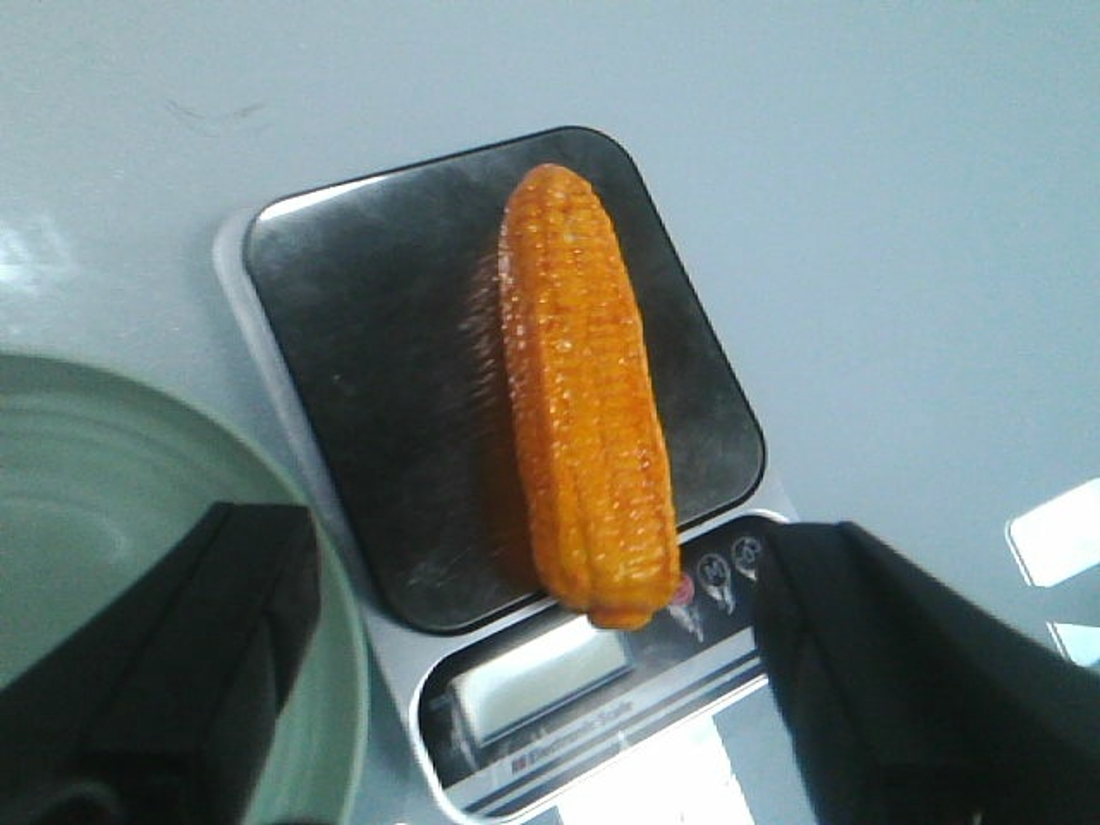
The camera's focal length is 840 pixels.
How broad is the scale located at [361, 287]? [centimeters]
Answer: 13.8 cm.
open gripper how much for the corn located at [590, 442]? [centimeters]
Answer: 4.0 cm.
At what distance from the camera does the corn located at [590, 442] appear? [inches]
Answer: 8.7 in.
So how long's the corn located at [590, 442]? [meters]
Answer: 0.134 m.
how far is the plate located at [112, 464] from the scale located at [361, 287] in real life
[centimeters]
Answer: 8.9 cm.
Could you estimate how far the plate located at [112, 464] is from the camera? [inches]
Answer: 9.8 in.
